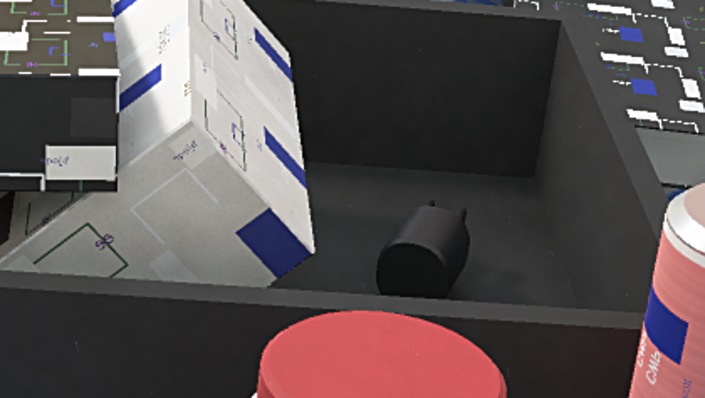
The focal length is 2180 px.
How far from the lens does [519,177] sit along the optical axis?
3.003ft

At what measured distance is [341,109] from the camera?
895 mm

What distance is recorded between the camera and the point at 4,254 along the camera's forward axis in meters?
0.693

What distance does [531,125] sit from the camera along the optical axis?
0.905 metres

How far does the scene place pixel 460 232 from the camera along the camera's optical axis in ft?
2.648

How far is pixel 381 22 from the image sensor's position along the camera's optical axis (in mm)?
878

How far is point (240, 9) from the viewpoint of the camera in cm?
82.2

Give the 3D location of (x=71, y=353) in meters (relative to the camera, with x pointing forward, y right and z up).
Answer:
(0.649, -0.084, -0.046)

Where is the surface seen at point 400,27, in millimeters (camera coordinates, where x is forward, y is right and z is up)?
(880, 19, 69)

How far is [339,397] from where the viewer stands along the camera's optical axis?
0.561 m

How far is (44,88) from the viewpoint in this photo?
66.6 cm
